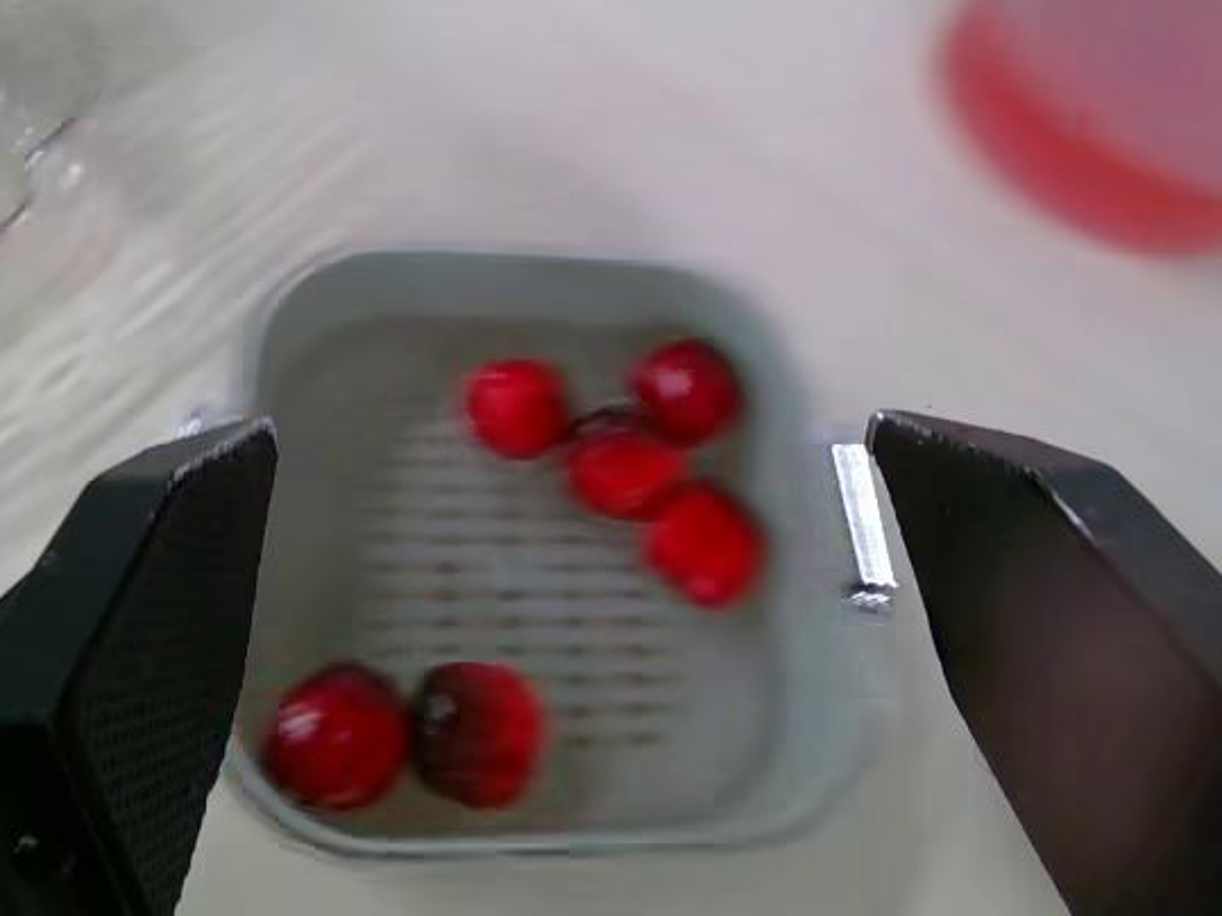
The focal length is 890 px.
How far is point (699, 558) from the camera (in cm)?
23.7
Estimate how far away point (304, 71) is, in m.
0.36
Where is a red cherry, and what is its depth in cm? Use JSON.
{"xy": [338, 740], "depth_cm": 20.0}
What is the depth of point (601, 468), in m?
0.25
